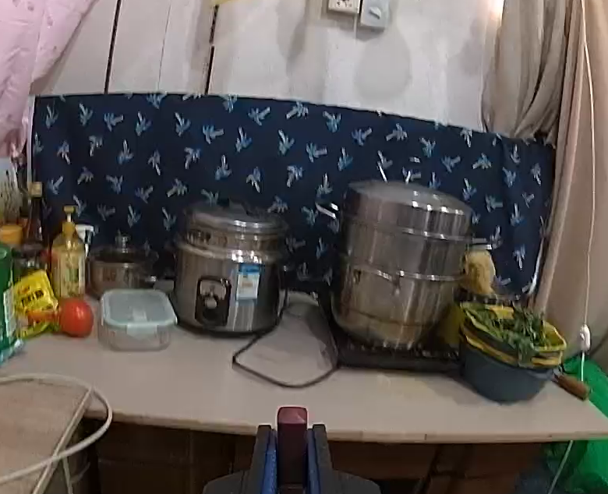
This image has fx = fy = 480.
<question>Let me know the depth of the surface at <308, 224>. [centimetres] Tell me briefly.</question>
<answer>127.7cm.</answer>
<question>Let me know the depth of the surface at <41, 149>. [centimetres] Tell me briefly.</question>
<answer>115.2cm.</answer>
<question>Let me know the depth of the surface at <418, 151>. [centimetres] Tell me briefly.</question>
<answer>125.0cm.</answer>
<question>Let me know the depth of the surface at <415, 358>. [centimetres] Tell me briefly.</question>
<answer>97.4cm.</answer>
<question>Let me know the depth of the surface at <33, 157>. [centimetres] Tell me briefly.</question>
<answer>115.3cm.</answer>
